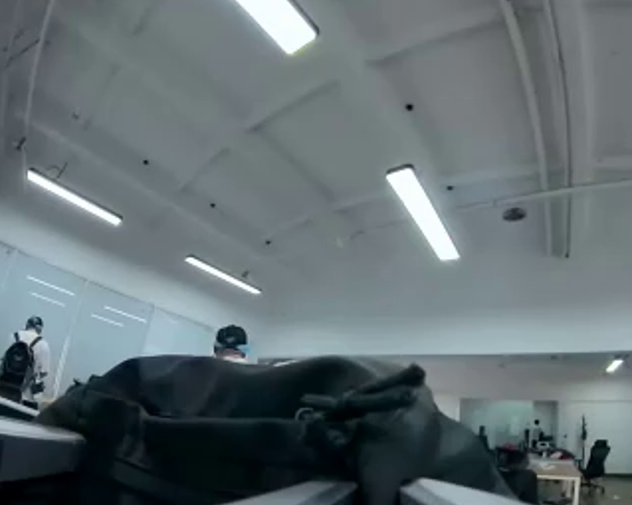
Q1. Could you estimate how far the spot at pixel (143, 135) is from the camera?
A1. 3.58 meters

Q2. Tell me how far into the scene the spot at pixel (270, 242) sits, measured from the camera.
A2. 5.20 meters

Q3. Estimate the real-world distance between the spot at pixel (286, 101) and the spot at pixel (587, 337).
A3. 4.03 meters

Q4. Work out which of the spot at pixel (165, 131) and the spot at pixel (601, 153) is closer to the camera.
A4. the spot at pixel (601, 153)

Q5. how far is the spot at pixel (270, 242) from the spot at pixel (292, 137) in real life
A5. 2.25 meters

